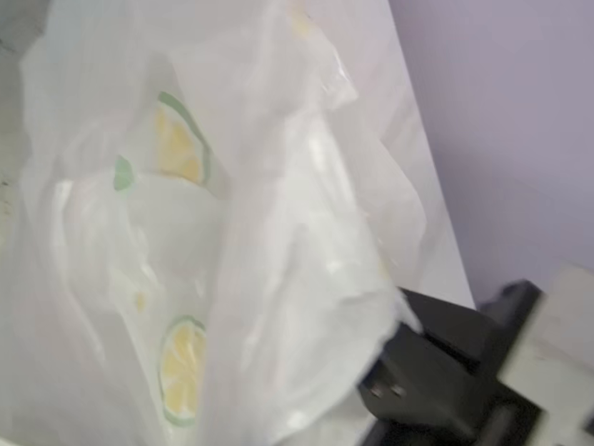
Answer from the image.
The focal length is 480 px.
(1) Does the spot at x=449, y=174 sit beyond the 200 centimetres mark from the camera? Answer yes or no.
Solution: no
(2) the depth at the spot at x=509, y=97? Spell it out.
Solution: sixty-nine centimetres
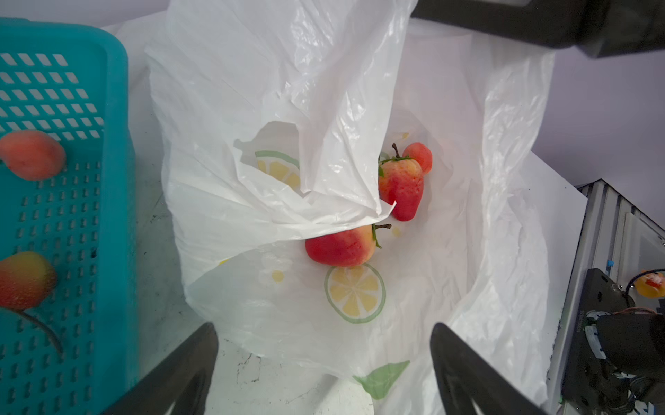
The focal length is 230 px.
(3) Does the spot at x=161, y=47 sit beyond the 20 centimetres mark from the camera? Answer yes or no.
Solution: no
(4) the depth at the spot at x=262, y=224? Spell it out.
Solution: thirteen centimetres
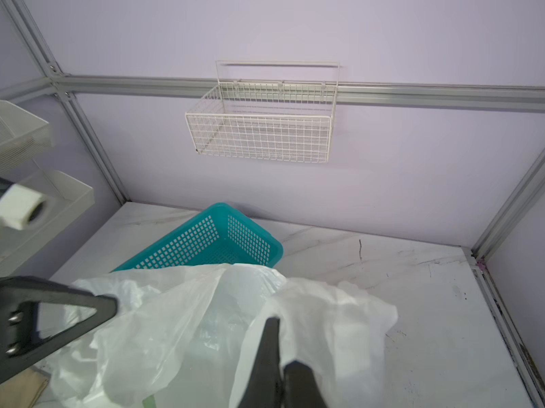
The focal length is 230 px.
(5) Does the spot at x=155, y=104 sit beyond the 30 centimetres mark from the camera? Answer yes or no.
Solution: yes
(6) the depth at the spot at x=35, y=170? Spell it out.
Solution: sixty-one centimetres
